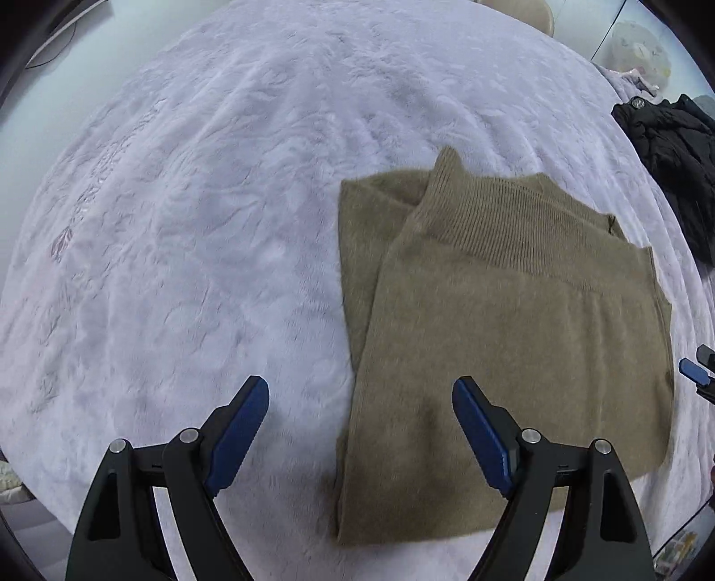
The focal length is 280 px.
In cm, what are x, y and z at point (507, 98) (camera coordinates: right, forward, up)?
(21.3, 26.7, 29.3)

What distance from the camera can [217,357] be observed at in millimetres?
171

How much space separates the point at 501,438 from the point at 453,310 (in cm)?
12.1

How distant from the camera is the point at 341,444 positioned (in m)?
0.16

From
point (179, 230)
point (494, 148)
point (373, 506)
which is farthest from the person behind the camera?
point (494, 148)

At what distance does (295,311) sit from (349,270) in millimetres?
45

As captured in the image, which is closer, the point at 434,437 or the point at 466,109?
the point at 434,437

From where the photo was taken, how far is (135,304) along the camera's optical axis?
176mm

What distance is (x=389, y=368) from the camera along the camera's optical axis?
0.557 ft

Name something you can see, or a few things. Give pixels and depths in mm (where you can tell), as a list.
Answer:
- tan knitted sweater (514, 322): 190 mm
- black jacket (670, 152)
- pale lilac blanket (201, 223): 186 mm

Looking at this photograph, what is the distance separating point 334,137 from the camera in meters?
0.21

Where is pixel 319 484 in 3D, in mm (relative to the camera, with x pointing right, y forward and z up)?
(-26, 155, -121)

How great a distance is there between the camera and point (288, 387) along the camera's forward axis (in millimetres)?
170

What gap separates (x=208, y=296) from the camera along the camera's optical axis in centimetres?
17.8

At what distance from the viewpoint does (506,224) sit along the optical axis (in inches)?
7.97

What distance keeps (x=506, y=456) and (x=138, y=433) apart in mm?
246

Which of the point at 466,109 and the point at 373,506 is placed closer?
the point at 373,506

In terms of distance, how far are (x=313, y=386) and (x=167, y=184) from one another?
0.22 metres
